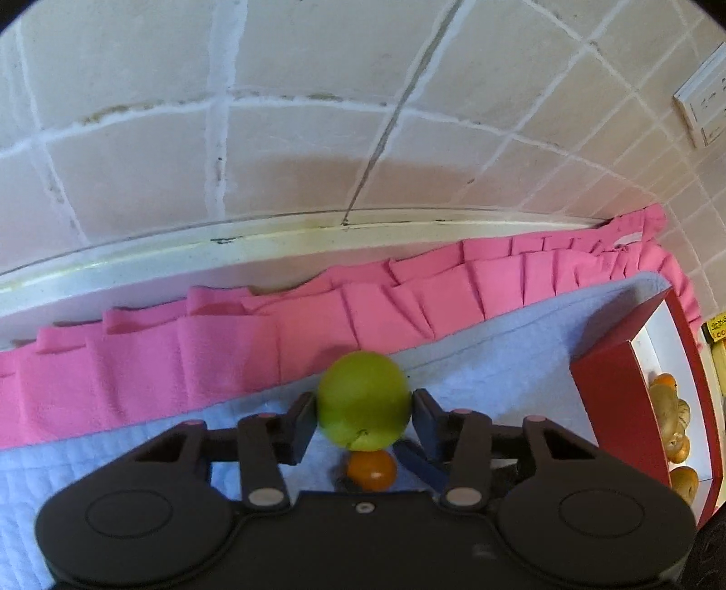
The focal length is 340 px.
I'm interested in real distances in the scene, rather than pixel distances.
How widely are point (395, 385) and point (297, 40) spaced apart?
0.137 meters

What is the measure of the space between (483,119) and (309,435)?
16.8cm

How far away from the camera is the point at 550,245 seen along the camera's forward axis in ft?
0.894

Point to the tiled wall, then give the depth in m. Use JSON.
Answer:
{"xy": [318, 136], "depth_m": 0.130}

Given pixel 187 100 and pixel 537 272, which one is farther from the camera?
pixel 537 272

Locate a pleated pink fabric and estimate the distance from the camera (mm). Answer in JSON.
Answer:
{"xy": [318, 327], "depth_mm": 185}

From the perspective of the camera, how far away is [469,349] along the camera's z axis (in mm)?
216

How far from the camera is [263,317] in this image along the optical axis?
0.546 feet

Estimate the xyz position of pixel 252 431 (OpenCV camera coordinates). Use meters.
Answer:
(-0.032, 0.033, 0.090)

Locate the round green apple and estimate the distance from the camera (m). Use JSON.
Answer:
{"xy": [363, 400], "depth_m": 0.134}

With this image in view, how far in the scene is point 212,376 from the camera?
0.150m

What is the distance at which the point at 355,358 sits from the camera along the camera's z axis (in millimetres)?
146

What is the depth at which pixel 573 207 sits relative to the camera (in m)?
0.277

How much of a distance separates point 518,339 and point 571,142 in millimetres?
149

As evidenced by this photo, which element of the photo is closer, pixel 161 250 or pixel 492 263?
pixel 161 250

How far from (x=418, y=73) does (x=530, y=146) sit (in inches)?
4.09

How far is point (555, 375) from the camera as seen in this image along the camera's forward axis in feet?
0.789

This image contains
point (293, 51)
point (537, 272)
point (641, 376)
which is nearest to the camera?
point (293, 51)

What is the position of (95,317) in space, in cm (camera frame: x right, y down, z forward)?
(-15.0, 0.0, 14.7)

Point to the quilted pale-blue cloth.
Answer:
(114, 454)

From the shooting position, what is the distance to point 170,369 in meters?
0.143
